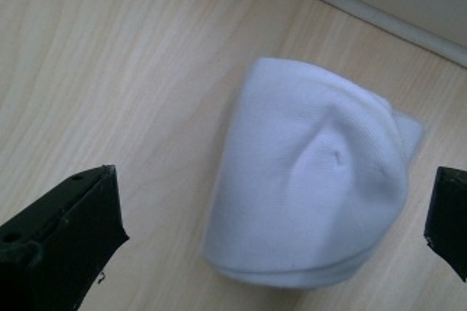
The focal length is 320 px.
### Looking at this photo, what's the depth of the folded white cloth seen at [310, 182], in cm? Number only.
12.5

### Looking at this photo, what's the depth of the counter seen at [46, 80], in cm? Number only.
18.2

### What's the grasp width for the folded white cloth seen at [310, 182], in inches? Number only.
2.9

